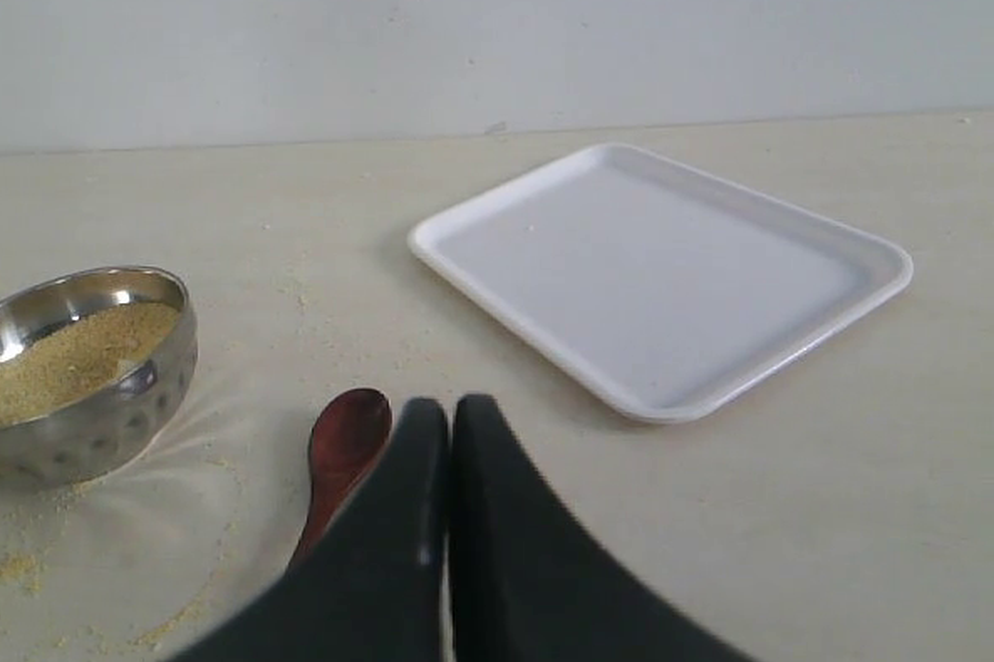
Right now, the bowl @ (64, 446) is 318 mm from the gripper tips.
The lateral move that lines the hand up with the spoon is 47 mm to the left.
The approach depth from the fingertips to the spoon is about 244 mm.
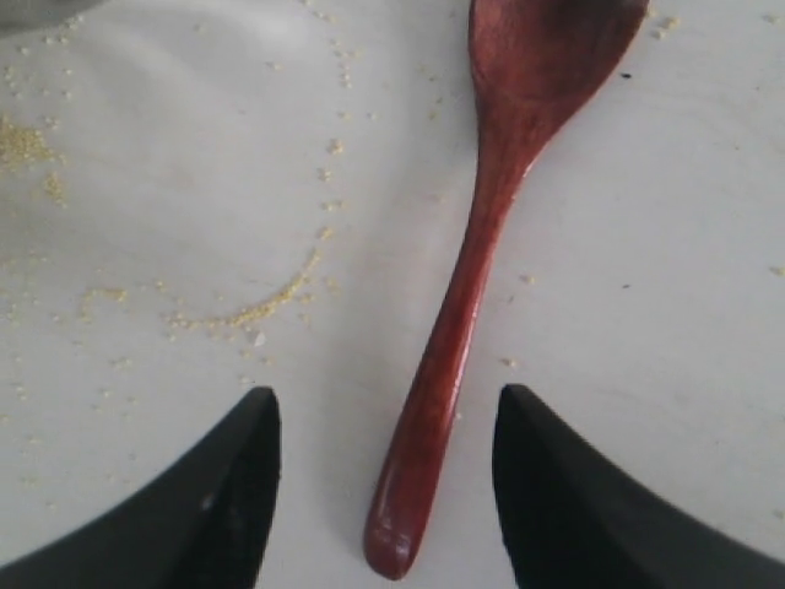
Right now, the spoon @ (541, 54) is 100 mm from the gripper tips.
